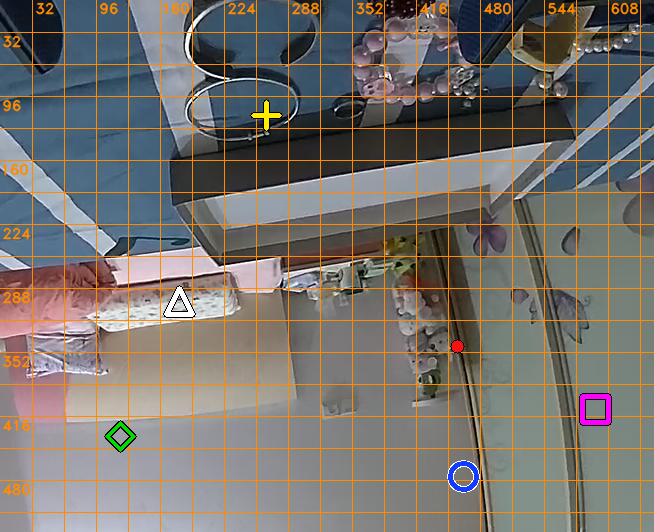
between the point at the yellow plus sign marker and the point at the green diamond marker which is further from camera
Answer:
point at the green diamond marker
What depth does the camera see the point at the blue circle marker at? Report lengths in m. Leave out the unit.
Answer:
2.33
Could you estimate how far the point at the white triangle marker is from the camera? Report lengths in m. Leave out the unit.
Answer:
1.88
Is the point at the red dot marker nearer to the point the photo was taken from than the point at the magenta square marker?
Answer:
nope
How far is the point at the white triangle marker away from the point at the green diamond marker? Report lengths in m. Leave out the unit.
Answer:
0.89
